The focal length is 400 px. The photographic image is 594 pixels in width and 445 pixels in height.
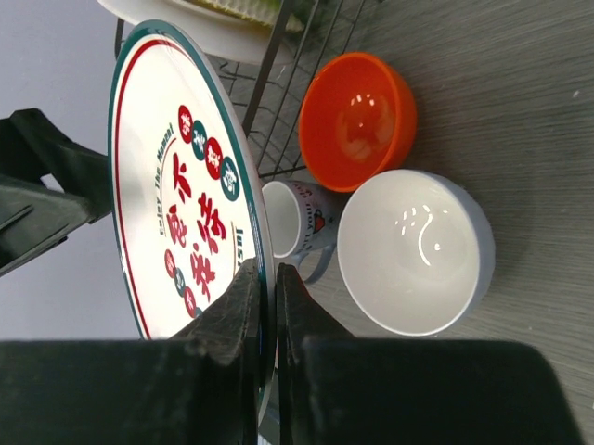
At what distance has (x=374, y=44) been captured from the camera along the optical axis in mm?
373

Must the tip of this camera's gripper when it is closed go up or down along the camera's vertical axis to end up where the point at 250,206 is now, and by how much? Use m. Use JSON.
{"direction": "up", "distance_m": 0.022}

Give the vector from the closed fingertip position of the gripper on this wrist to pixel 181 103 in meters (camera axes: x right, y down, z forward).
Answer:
(-0.043, -0.072, 0.034)

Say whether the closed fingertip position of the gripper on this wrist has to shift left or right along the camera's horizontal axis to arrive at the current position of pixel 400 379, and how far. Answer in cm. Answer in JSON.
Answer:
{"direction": "right", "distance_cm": 1.9}

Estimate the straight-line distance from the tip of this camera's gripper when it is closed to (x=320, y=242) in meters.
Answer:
0.21

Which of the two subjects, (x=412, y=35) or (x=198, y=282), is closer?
(x=198, y=282)

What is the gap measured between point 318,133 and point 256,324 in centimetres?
30.3

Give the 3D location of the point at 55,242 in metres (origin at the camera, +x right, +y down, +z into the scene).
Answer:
(-0.145, 0.012, 0.232)

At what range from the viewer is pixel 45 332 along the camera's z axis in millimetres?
773

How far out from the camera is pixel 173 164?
212mm

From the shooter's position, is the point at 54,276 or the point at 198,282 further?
the point at 54,276

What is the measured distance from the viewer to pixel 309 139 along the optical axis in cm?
37.0

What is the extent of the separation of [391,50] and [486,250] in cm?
20.5

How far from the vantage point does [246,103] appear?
0.54 m

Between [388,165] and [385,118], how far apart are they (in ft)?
0.18

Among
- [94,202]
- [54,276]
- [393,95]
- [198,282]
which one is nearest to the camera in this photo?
[198,282]

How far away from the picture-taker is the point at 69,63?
76.4 cm

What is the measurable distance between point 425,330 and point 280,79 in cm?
33.9

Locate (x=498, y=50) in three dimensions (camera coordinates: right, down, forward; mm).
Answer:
(143, -122, 291)

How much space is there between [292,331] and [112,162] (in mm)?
219

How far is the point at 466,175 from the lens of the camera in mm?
315

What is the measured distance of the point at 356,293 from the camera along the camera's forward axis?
1.058ft

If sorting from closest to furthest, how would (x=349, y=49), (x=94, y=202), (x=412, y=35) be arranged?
(x=94, y=202), (x=412, y=35), (x=349, y=49)

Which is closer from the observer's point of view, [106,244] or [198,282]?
[198,282]

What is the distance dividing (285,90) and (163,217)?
0.25 metres

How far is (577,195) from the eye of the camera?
0.26 metres

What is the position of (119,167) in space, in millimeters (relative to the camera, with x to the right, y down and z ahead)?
(-115, -36, 254)
